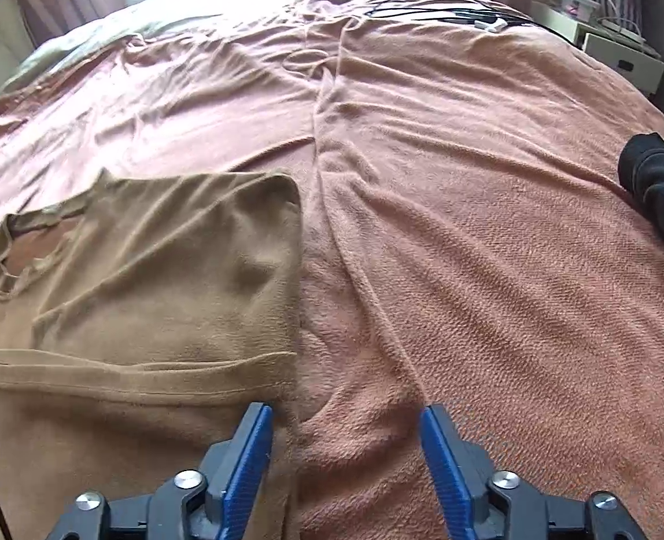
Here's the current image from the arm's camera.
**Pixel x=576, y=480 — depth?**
103 mm.

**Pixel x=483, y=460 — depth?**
77 mm.

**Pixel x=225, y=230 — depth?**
189 mm.

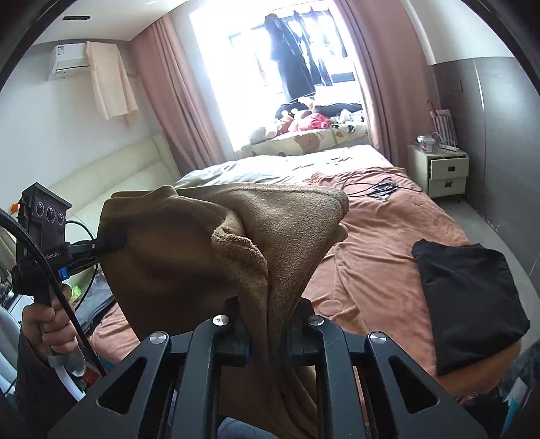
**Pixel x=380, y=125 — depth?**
1400 mm.

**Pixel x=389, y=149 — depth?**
1467 mm.

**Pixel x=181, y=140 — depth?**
1851 mm.

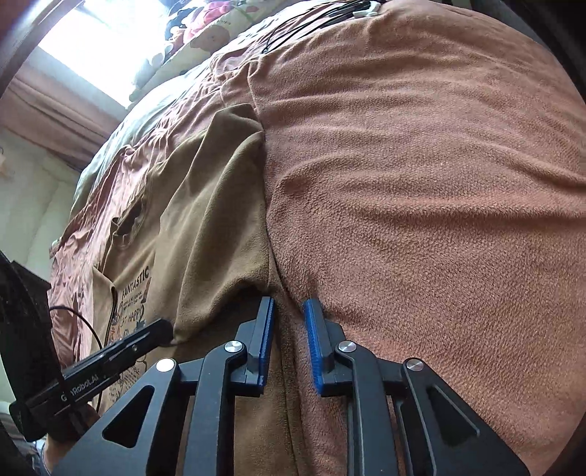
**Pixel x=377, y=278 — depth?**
115 mm.

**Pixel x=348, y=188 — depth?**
142 mm.

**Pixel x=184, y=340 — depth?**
152 mm.

